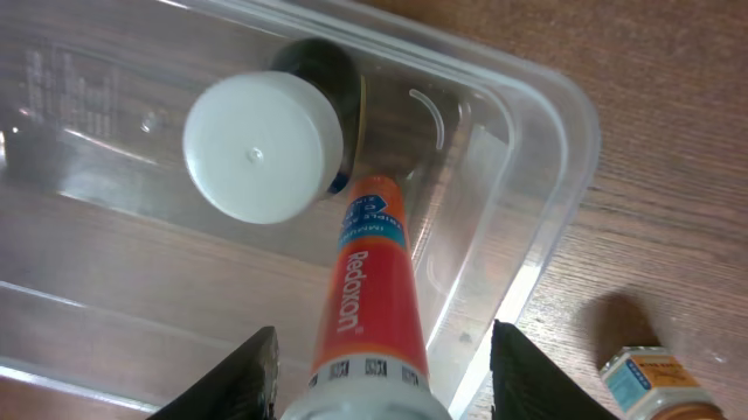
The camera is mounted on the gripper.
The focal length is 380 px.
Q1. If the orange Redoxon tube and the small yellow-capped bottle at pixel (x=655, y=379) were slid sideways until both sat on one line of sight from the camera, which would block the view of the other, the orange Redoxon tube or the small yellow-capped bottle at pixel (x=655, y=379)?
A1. the orange Redoxon tube

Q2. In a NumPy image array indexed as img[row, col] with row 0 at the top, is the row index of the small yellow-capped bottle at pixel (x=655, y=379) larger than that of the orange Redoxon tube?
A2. yes

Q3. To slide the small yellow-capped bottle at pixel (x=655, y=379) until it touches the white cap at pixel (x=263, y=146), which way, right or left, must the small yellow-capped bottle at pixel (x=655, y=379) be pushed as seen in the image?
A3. left

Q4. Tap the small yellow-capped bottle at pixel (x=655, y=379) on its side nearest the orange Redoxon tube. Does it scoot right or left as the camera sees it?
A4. right

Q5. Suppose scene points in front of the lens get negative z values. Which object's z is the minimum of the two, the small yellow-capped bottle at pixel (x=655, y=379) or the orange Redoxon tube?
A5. the small yellow-capped bottle

